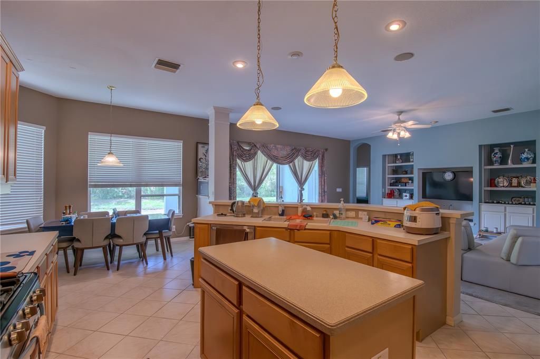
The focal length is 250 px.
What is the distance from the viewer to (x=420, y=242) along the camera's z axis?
214 cm

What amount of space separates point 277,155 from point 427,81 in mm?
3938

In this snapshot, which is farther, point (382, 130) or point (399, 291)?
point (382, 130)

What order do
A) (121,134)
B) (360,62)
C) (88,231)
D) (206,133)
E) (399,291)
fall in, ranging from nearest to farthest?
(399,291) → (360,62) → (88,231) → (121,134) → (206,133)

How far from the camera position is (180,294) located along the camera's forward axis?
119 inches

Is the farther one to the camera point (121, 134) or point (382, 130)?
point (382, 130)

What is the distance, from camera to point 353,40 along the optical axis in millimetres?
2541

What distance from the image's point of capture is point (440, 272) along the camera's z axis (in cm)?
237

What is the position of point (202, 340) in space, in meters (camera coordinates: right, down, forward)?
(-0.47, 1.13, 1.75)

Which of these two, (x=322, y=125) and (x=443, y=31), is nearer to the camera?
(x=443, y=31)

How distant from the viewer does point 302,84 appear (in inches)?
146

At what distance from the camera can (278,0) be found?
1.98 meters

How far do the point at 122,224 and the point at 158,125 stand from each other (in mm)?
2430

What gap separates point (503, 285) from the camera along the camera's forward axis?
3131 mm

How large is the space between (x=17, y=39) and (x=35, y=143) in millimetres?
2211

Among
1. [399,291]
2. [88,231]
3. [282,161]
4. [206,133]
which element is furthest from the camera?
[282,161]

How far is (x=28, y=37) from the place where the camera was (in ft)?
8.29

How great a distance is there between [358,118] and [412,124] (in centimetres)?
119

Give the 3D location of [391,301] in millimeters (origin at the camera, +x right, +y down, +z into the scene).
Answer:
(500, 503, 1028)

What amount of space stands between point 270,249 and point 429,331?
1.75 meters

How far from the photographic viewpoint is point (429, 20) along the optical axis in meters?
2.23

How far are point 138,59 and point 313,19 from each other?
6.88 feet

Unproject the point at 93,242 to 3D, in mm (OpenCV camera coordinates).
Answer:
(-2568, 921, 3625)
